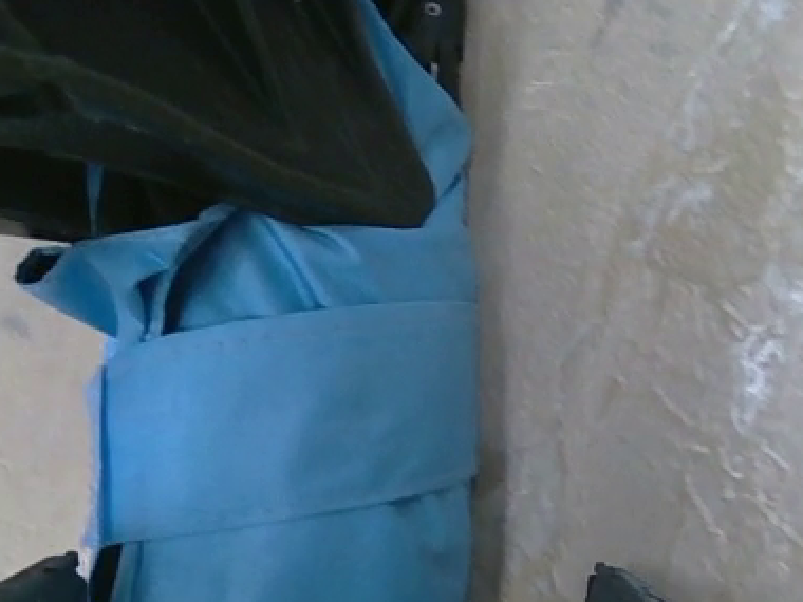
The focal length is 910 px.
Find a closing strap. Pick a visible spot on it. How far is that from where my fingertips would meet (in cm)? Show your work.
Where the fingertips would meet: at (335, 584), depth: about 14.8 cm
Closing strap: at (286, 417), depth: about 13.9 cm
Ahead = object depth - fingertip depth = 13.9 - 14.8 = -0.9 cm
Right of the fingertips: about -0.7 cm
Down from the fingertips: about -2.7 cm
Total distance = sqrt(ahead^2 + right^2 + down^2) = sqrt((-0.9)^2 + (-0.7)^2 + (-2.7)^2) = 2.9 cm
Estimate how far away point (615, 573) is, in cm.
14.0
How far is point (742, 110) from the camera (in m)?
0.155
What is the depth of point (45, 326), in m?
0.232
